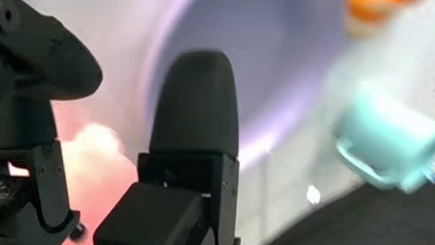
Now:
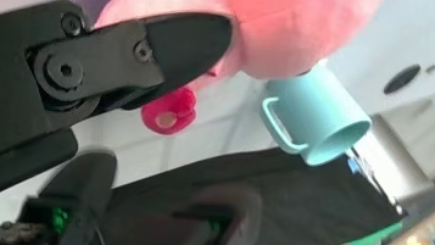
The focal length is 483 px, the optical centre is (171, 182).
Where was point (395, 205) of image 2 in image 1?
out of view
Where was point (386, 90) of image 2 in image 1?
out of view
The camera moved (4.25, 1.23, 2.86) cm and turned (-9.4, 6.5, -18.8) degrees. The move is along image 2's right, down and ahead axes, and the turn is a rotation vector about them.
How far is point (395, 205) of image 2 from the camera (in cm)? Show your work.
Same point in image 1: out of view, so can't triangulate
Estimated depth ≈ 114.2 cm
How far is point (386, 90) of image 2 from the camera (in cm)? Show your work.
Same point in image 1: out of view, so can't triangulate
Estimated depth ≈ 68.7 cm
